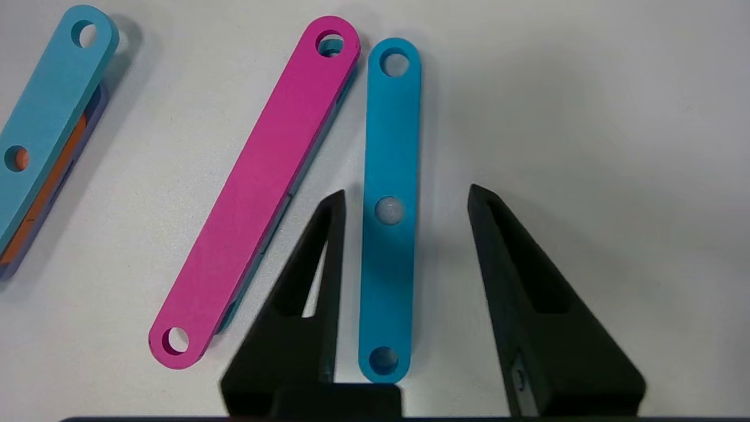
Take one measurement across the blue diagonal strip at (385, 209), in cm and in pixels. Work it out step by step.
Physical span ≈ 1.8 cm
Edge pixels: (363, 209), (417, 211)
Apparent span = √((417 − 363)² + (211 − 209)²) = 54 px
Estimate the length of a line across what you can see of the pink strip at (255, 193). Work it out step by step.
Physical span ≈ 2.1 cm
Edge pixels: (227, 179), (285, 209)
Apparent span = √((285 − 227)² + (209 − 179)²) = 65 px
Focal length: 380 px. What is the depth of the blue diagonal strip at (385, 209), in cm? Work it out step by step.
Depth = focal length × physical span ÷ apparent span = 380 × 1.8 ÷ 54 = 12.7 cm
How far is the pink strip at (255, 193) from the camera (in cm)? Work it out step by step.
Depth = focal length × physical span ÷ apparent span = 380 × 2.1 ÷ 65 = 12.3 cm
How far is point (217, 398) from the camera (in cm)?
13.8
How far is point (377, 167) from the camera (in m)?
0.13
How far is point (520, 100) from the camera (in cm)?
13.3
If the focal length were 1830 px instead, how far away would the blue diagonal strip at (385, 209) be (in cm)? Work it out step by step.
Depth = focal length × physical span ÷ apparent span = 1830 × 1.8 ÷ 54 = 61.0 cm
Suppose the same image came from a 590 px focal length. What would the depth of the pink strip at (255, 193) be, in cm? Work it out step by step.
Depth = focal length × physical span ÷ apparent span = 590 × 2.1 ÷ 65 = 19.1 cm
